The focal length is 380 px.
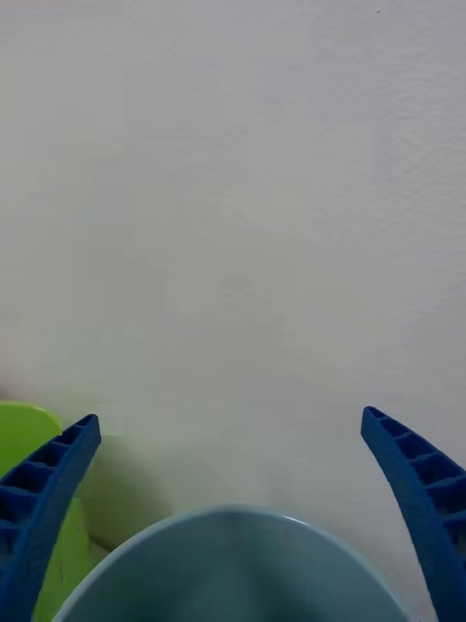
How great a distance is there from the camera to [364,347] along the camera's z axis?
0.667 ft

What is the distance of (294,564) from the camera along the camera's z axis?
0.682ft

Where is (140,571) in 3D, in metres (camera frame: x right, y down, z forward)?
(-0.047, 0.138, 0.201)

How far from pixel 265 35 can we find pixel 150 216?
11.3cm

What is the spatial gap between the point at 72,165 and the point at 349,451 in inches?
10.03

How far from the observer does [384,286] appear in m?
0.19

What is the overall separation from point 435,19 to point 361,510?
26.2 centimetres

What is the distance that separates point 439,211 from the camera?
0.17m

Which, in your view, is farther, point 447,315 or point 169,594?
point 169,594

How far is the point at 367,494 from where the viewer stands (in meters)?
0.24

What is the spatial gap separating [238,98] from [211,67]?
21mm

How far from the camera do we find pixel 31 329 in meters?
0.34

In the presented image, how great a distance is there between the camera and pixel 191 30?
0.19 m

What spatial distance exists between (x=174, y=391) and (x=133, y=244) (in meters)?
0.11

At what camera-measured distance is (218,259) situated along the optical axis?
225mm

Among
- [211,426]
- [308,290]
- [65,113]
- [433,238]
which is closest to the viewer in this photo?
[433,238]

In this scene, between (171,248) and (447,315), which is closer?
(447,315)

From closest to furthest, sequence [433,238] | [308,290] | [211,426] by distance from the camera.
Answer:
[433,238] → [308,290] → [211,426]

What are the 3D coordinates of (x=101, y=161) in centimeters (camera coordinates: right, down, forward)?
(-8.0, -9.6, 23.9)

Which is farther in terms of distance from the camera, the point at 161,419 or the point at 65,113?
the point at 161,419

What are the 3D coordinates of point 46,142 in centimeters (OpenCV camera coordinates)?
(-12.3, -11.5, 25.3)

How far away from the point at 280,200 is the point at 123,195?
10.4 centimetres

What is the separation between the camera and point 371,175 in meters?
0.17
